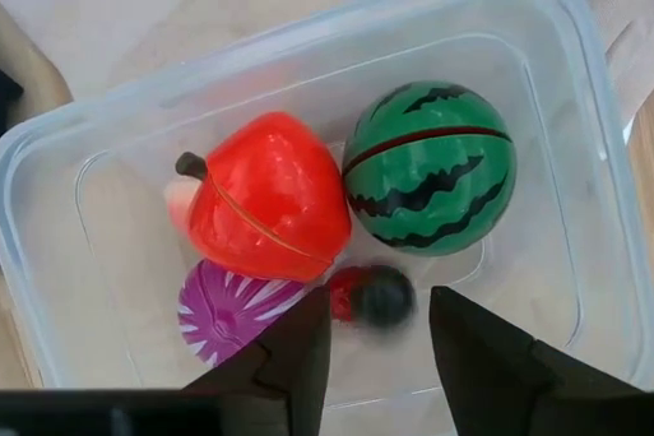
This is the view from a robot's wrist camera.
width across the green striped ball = 54 mm
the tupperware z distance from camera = 182 mm
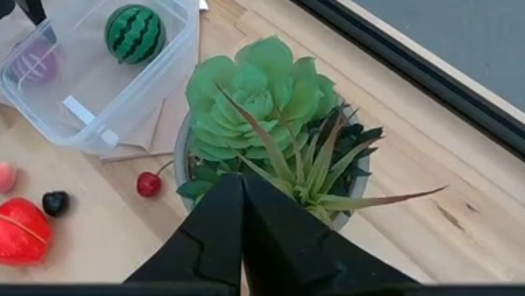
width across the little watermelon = 60 mm
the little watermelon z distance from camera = 431 mm
